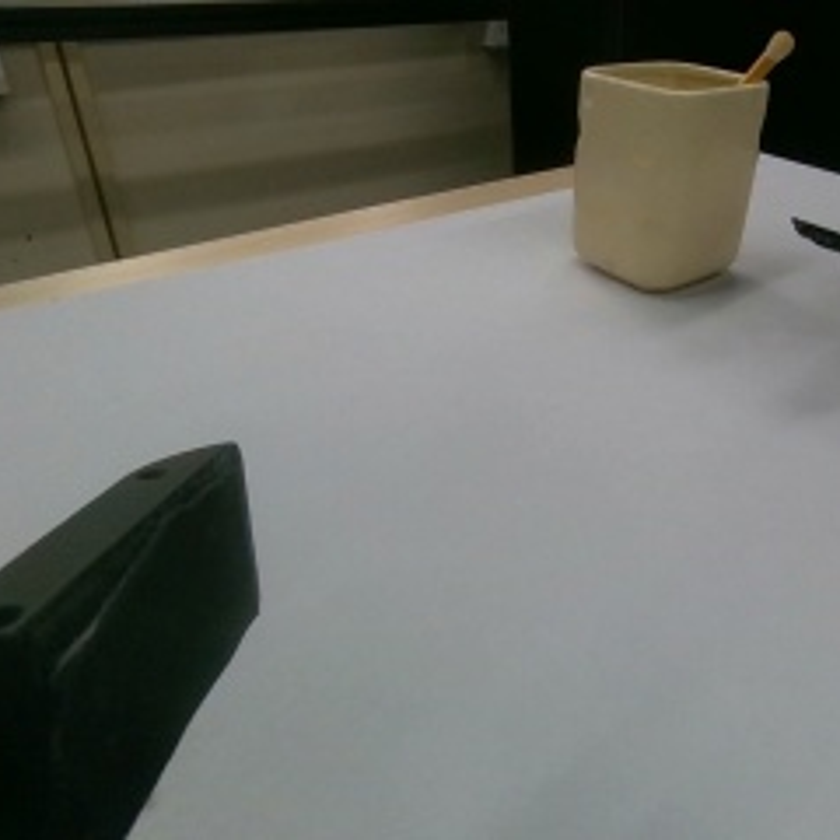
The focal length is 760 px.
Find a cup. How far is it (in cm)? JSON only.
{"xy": [673, 113], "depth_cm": 37.8}
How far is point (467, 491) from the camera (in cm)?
28.1
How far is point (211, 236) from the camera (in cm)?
152.8
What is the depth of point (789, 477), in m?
0.296
